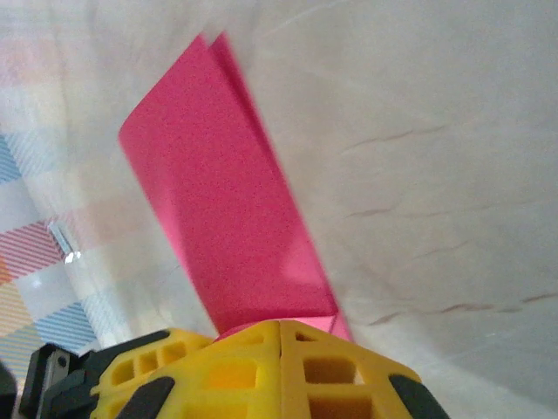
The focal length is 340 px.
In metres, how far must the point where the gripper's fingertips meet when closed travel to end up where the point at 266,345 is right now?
0.018

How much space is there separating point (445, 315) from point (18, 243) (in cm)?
75.8

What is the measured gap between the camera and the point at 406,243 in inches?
3.16

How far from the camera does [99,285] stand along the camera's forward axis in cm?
40.1

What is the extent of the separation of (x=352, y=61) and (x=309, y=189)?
36 mm

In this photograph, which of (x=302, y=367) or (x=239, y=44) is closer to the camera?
(x=302, y=367)

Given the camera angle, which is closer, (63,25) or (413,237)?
(413,237)

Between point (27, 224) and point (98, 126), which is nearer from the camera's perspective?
point (98, 126)

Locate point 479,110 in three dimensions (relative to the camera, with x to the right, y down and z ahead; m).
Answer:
(0.036, -0.018, 0.060)

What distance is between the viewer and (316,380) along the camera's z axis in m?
0.073

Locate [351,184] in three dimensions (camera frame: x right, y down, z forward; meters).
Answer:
(0.019, -0.007, 0.086)

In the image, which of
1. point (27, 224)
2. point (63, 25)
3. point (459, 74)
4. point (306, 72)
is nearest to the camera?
point (459, 74)

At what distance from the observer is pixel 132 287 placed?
11.34 inches

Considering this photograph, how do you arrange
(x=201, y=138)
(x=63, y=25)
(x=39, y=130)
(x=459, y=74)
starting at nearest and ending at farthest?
(x=459, y=74), (x=201, y=138), (x=63, y=25), (x=39, y=130)

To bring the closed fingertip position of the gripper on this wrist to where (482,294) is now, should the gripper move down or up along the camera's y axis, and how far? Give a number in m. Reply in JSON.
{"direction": "up", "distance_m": 0.017}

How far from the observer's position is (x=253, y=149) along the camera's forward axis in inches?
4.22

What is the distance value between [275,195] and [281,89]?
0.106ft

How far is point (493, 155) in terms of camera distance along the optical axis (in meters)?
0.061

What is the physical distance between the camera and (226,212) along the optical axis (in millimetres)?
131

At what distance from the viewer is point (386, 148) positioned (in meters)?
0.076

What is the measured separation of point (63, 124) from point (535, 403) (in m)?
0.315

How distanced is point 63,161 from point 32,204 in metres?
0.435

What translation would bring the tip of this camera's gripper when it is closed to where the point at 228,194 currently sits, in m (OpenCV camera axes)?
(-0.018, -0.041, 0.033)

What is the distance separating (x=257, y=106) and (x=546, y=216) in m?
0.074

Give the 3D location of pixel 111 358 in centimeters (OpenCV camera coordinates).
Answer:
(-7.9, 7.1, 16.4)

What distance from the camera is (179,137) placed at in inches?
5.31

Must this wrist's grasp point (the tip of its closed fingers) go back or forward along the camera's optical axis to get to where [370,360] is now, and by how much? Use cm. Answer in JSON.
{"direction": "back", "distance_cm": 2.5}
